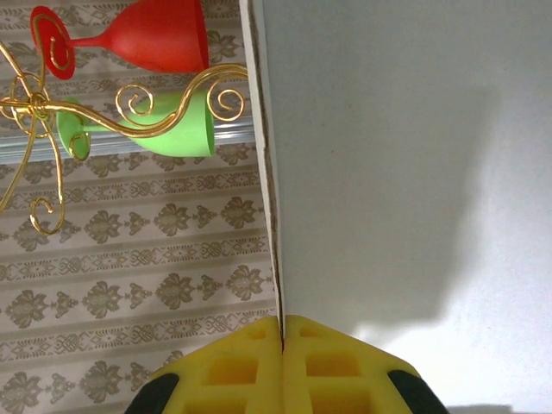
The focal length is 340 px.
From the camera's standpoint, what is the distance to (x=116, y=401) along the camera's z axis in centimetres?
58.3

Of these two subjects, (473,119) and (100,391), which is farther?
(100,391)

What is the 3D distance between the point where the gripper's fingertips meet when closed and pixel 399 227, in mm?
53

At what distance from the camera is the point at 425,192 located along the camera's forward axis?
0.111m

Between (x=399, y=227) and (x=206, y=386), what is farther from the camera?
(x=399, y=227)

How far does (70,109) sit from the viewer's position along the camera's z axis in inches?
11.83

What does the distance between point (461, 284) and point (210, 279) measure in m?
0.575

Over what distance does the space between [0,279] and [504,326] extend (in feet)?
2.613

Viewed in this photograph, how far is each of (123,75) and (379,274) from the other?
57.5 centimetres

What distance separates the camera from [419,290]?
0.123 m

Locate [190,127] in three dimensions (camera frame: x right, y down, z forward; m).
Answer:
(-0.101, -0.091, 0.383)

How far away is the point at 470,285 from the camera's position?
125mm

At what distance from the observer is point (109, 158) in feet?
2.321

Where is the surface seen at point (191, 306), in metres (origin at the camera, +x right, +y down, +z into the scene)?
(-0.165, 0.189, 0.635)

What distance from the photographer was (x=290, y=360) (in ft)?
0.224

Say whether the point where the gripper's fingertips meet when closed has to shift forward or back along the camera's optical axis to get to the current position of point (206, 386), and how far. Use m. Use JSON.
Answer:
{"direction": "back", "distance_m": 0.031}

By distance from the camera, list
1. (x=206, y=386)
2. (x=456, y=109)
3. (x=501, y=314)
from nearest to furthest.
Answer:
(x=206, y=386)
(x=456, y=109)
(x=501, y=314)

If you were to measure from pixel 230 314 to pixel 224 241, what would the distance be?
5.49 inches

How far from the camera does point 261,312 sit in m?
0.639

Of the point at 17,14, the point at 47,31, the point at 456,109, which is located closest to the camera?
the point at 456,109

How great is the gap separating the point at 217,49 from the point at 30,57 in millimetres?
273

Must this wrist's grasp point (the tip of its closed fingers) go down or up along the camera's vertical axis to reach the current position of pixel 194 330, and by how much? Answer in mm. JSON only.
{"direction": "down", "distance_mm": 195}

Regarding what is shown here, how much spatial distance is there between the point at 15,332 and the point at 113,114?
1.442 feet

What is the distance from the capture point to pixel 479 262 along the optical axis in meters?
0.122

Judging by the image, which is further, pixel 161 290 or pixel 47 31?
pixel 161 290

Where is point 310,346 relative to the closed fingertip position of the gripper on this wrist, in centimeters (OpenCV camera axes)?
(0.6, -0.5, -2.0)

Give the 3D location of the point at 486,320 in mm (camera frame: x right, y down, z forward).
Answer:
(81, 44, 130)
